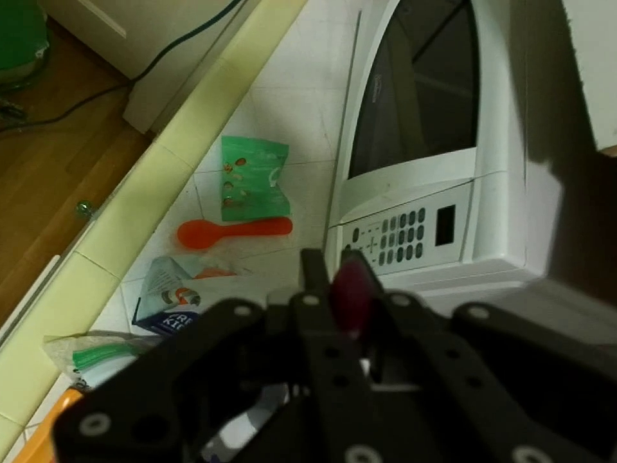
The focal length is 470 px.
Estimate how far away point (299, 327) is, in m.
0.11
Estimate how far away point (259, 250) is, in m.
0.56
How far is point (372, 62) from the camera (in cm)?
64.9
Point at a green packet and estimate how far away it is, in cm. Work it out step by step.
Location: (254, 156)
Opposite edges: (255, 139), (255, 218)
Apparent size = 218 - 139 = 79 px
Actual size: about 9.8 cm
Depth = focal length * actual size / apparent size = 470 * 9.8 / 79 = 58.3 cm
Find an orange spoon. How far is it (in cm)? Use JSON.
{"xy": [200, 232], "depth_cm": 53.1}
